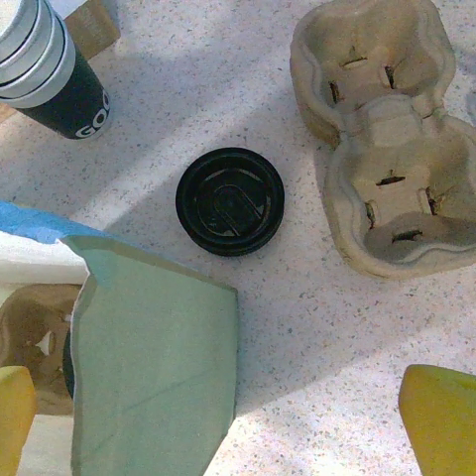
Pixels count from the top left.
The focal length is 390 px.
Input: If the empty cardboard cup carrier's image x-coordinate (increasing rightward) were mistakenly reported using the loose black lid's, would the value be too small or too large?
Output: Too small
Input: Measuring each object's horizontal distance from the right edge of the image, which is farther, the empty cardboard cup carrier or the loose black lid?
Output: The loose black lid
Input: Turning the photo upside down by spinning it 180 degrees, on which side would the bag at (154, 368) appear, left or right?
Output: Right
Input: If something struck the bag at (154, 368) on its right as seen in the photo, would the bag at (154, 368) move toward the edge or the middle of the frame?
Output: The edge
